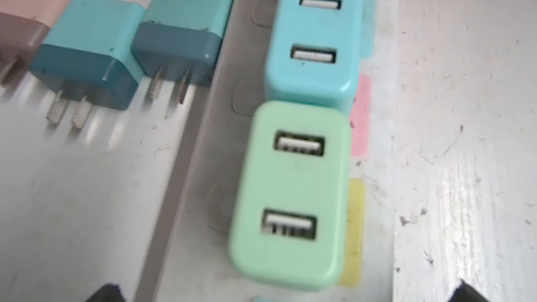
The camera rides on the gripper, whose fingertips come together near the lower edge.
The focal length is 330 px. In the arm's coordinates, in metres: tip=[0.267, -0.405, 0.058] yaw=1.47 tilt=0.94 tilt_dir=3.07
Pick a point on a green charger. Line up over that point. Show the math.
Green charger: pixel (290, 213)
Where the gripper would land: (282, 299)
Gap right in the image: about 0.003 m
Gap up in the image: about 0.017 m
Image right, in the arm's axes = (cos(yaw), sin(yaw)) = (cos(1.47), sin(1.47)) = (0.101, 0.995)
Image up, in the arm's axes = (-sin(yaw), cos(yaw)) = (-0.995, 0.101)
Move = gap right * image right + gap up * image up = 0.003 * (0.101, 0.995) + 0.017 * (-0.995, 0.101) = (-0.017, 0.005) m
Target = tip + move = (0.267, -0.405) + (-0.017, 0.005) = (0.250, -0.400) m
Distance to move = sqrt((-0.017)^2 + 0.005^2) = 0.018 m
Lined up before moving (within 0.02 m)? 0.018 < 0.02, so yes
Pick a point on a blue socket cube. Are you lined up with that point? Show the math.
Blue socket cube: pixel (313, 59)
Where the gripper would land: (282, 299)
Gap right in the image: about 0.010 m
Gap up in the image: about 0.055 m
Image right, in the arm's axes = (cos(yaw), sin(yaw)) = (cos(1.47), sin(1.47)) = (0.101, 0.995)
Image up, in the arm's axes = (-sin(yaw), cos(yaw)) = (-0.995, 0.101)
Move = gap right * image right + gap up * image up = 0.010 * (0.101, 0.995) + 0.055 * (-0.995, 0.101) = (-0.054, 0.016) m
Target = tip + move = (0.267, -0.405) + (-0.054, 0.016) = (0.213, -0.389) m
Distance to move = sqrt((-0.054)^2 + 0.016^2) = 0.056 m
Lined up (within 0.02 m)? 0.056 >= 0.02, so no
